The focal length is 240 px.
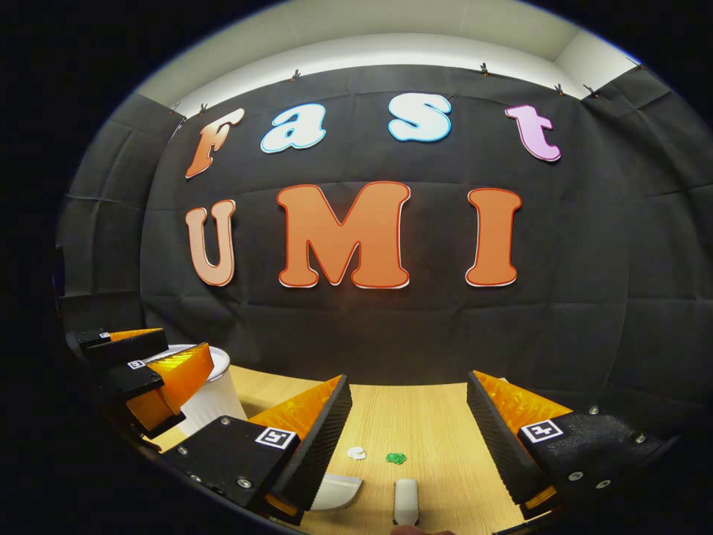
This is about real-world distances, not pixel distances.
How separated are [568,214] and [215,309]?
124.8cm

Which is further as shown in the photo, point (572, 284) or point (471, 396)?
point (572, 284)

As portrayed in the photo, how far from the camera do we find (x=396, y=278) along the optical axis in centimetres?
63.2

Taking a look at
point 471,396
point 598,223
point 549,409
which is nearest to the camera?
point 549,409

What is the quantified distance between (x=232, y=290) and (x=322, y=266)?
34.2 cm

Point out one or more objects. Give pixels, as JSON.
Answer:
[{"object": "broom handle", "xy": [405, 501]}]

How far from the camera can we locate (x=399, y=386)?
644 mm

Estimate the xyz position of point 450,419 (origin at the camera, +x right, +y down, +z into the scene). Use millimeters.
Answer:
(209, 425, 436)

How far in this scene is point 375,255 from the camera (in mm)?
636

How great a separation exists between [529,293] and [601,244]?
368mm

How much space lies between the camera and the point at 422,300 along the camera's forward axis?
624 mm

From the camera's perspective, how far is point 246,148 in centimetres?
70.9

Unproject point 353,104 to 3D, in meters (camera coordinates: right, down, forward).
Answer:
(-0.045, -0.628, 0.633)

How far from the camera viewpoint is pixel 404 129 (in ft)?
1.981

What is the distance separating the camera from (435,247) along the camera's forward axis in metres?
0.609

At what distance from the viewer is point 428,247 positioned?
61.3 cm

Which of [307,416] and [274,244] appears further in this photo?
[274,244]

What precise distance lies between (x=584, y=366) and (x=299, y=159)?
1220 mm
